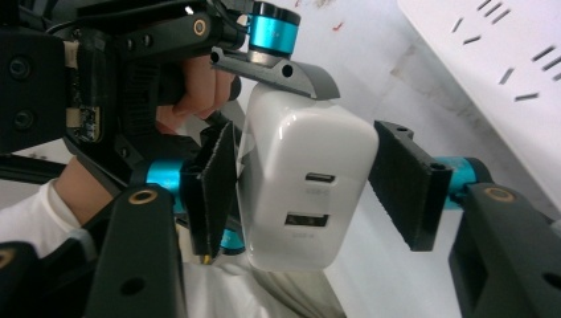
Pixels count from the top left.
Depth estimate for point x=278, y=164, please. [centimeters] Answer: Approx. 9 centimeters
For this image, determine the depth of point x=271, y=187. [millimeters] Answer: Approx. 90 millimeters
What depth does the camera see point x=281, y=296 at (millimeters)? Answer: Approx. 391 millimeters
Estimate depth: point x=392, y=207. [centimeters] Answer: Approx. 10 centimeters
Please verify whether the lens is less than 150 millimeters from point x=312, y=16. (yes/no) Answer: No
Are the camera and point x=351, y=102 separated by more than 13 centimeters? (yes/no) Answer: Yes
